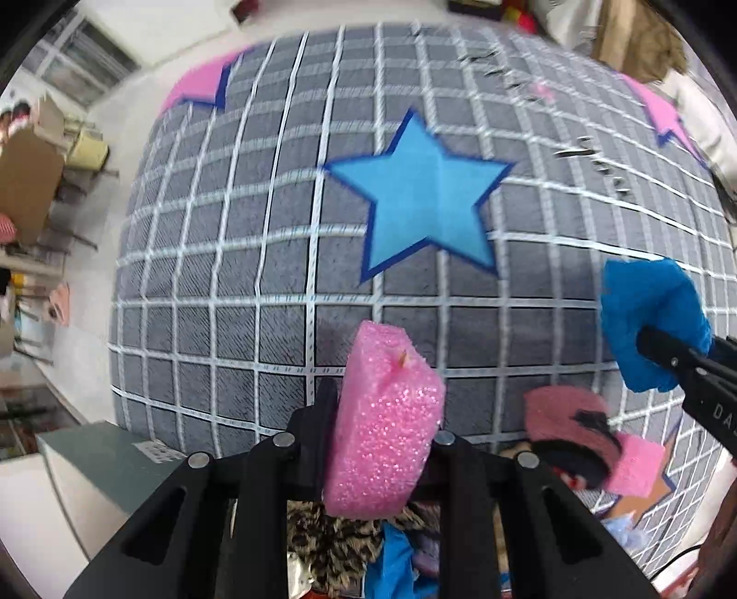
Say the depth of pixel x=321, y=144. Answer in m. In camera coordinates, pixel x=321, y=144 has a depth of 0.174 m.
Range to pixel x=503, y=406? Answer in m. From where the picture was taken, pixel x=503, y=406 is about 0.151 m away.
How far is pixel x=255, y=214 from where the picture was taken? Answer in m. The distance between the camera and pixel x=255, y=214 comes out to 0.178 m.
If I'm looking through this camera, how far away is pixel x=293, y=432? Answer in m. Pixel x=293, y=432 has a depth from the camera of 0.083 m.
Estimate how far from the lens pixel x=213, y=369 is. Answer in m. The distance between the lens and pixel x=213, y=369 is 0.177 m.
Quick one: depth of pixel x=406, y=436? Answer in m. The estimated depth of pixel x=406, y=436 from the camera is 0.064 m.
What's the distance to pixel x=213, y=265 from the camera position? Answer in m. Relative to the camera, pixel x=213, y=265 sits at a depth of 0.180 m.
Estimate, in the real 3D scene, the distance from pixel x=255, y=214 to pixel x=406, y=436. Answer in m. In the real scene, pixel x=255, y=214 and pixel x=406, y=436 are separated by 0.173 m, point to point.
